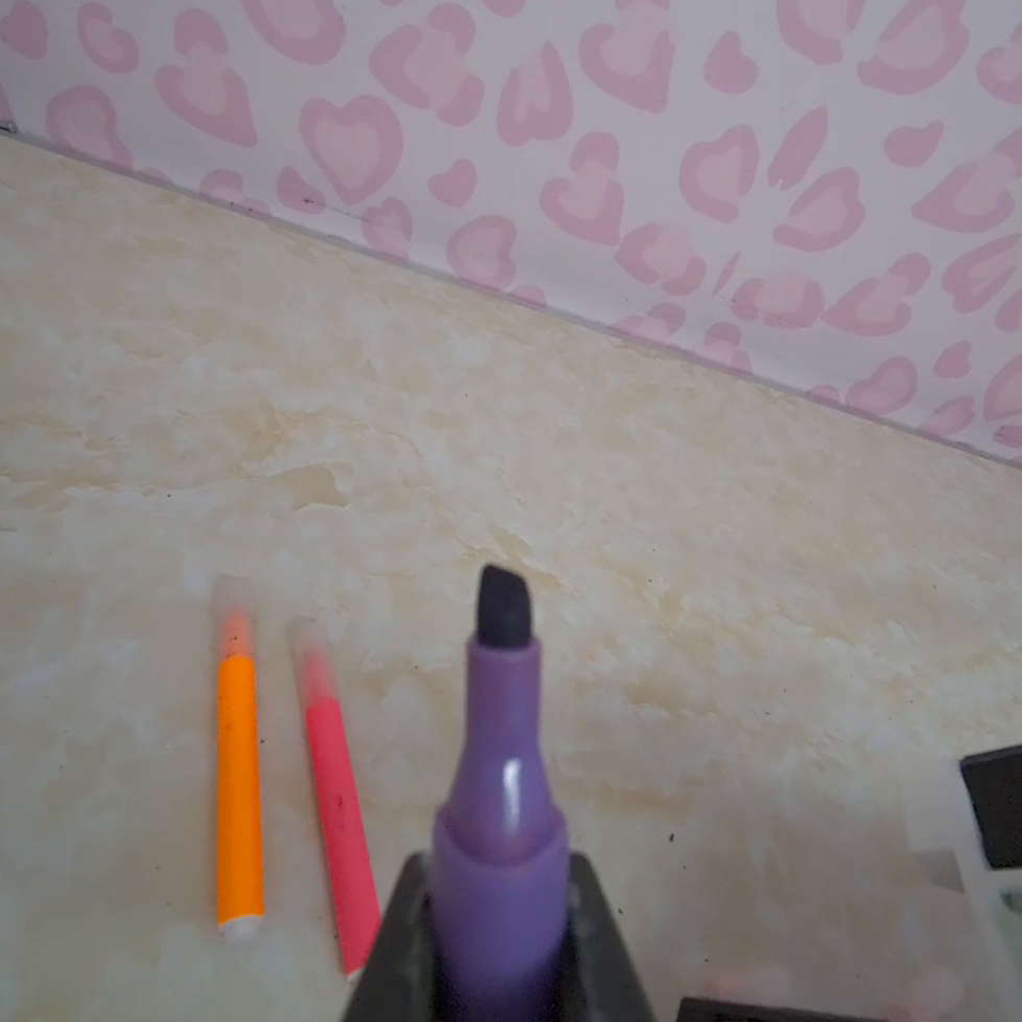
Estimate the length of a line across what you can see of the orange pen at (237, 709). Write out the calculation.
True size ≈ 14.0 cm
Edges: (236, 578), (241, 941)
Apparent size = √((241 - 236)² + (941 - 578)²) = 363 px
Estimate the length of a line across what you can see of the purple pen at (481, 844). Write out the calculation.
True size ≈ 1.4 cm
Edges: (433, 844), (567, 844)
Apparent size = 567 - 433 = 134 px
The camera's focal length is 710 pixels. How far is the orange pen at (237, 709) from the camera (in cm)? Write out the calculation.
Distance = focal length × true size / apparent size = 710 × 14.0 / 363 = 27.4 cm
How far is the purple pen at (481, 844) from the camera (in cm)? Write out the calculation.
Distance = focal length × true size / apparent size = 710 × 1.4 / 134 = 7.4 cm
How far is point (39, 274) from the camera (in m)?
0.416
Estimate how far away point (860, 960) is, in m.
0.313
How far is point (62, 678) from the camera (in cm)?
28.2
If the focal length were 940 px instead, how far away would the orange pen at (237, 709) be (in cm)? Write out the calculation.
Distance = focal length × true size / apparent size = 940 × 14.0 / 363 = 36.3 cm
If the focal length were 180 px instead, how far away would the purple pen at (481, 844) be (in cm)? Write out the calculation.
Distance = focal length × true size / apparent size = 180 × 1.4 / 134 = 1.9 cm
